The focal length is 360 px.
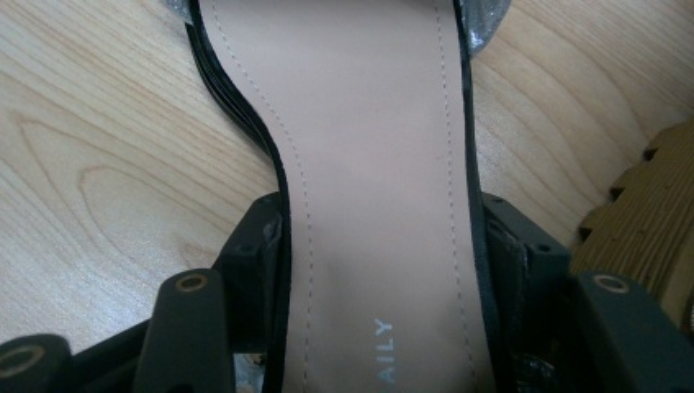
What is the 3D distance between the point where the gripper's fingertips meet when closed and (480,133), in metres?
0.046

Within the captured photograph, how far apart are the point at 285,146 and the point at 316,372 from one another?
0.050m

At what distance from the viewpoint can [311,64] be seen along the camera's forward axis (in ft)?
0.290

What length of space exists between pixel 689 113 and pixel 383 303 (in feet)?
0.423

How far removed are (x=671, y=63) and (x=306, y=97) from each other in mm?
129

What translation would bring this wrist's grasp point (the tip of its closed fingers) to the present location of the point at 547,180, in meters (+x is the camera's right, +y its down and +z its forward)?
(0.059, -0.011, 0.006)

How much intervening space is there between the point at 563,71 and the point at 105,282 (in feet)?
0.553

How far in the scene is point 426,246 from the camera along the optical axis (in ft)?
0.259

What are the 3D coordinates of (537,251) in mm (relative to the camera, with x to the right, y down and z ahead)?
(37, 11, 68)

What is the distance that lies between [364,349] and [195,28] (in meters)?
0.087

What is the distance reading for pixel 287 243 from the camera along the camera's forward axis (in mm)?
80

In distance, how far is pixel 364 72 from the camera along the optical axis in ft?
0.289

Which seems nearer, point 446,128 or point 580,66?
point 446,128

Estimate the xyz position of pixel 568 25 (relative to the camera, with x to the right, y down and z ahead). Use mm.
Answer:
(78, -60, 124)

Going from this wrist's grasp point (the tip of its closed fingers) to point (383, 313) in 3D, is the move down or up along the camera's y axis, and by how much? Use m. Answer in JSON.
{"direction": "down", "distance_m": 0.018}

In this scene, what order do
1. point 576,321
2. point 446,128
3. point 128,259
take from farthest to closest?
point 128,259 → point 446,128 → point 576,321

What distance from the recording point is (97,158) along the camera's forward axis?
11.8 cm

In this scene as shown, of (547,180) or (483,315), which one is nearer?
(483,315)

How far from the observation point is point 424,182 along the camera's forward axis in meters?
0.083

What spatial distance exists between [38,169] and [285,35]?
97mm

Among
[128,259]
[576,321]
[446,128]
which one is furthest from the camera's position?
[128,259]

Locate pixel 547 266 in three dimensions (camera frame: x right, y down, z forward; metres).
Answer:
(0.039, 0.014, 0.068)

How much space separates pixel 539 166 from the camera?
11.9 centimetres

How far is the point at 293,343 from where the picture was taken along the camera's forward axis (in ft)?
0.242

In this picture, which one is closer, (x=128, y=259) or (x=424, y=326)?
(x=424, y=326)

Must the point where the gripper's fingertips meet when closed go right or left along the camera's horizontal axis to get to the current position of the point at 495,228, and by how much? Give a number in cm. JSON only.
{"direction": "right", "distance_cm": 2.5}

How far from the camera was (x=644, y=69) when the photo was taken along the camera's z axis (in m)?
0.122
